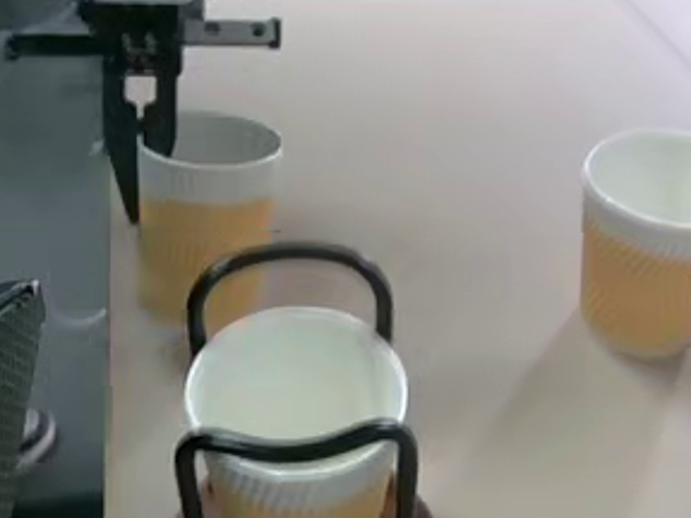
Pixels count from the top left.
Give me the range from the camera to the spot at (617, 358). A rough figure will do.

446 millimeters

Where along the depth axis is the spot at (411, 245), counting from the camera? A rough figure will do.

501 millimeters

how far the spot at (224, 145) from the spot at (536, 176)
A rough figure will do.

193 millimeters

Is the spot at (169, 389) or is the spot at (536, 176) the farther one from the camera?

the spot at (536, 176)

